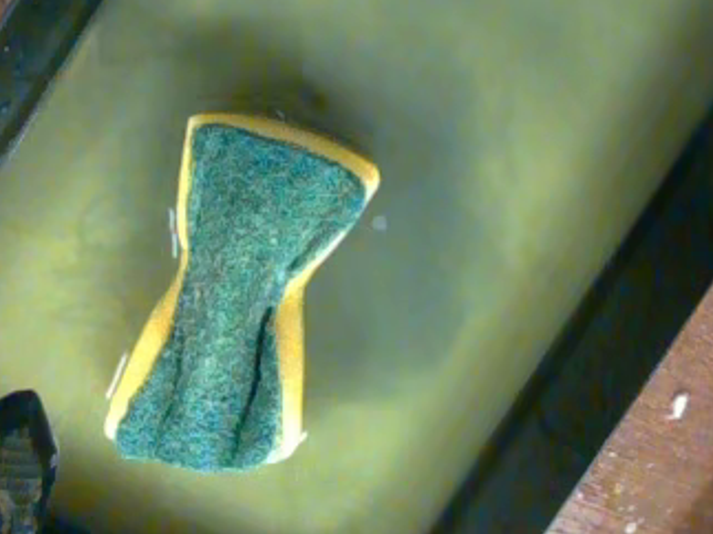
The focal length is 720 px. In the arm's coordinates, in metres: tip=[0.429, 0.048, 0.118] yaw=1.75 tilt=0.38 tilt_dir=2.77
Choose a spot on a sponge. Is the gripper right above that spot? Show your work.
Sponge: pixel (279, 186)
Going straight down, the gripper lands at: (329, 252)
Offset right in the image ≈ -0.013 m
Offset up in the image ≈ 0.019 m
Image right, in the arm's axes = (cos(yaw), sin(yaw)) = (cos(1.75), sin(1.75)) = (-0.178, 0.984)
Image up, in the arm's axes = (-sin(yaw), cos(yaw)) = (-0.984, -0.178)
Move = offset right × image right + offset up × image up = -0.013 × (-0.178, 0.984) + 0.019 × (-0.984, -0.178) = (-0.016, -0.016) m
Goal = tip + move = (0.429, 0.048) + (-0.016, -0.016) = (0.413, 0.032) m
Length of the move = √((-0.016)² + (-0.016)²) = 0.023 m
Lined up (within 0.02 m)? 0.023 ≥ 0.02, so no
